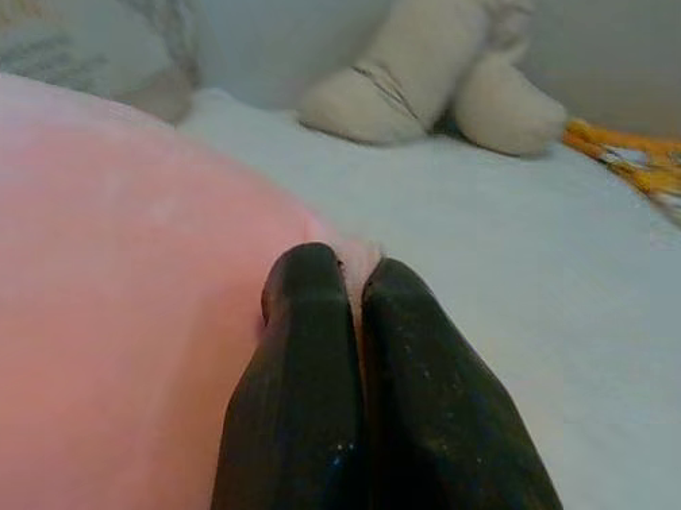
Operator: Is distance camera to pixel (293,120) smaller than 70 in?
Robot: Yes.
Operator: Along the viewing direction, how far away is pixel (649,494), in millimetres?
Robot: 374 mm.
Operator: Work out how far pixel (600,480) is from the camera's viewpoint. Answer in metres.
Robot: 0.376 m.
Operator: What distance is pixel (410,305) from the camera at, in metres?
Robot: 0.076 m.
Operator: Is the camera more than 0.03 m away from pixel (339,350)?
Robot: Yes.
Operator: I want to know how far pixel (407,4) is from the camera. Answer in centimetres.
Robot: 95.9 cm.
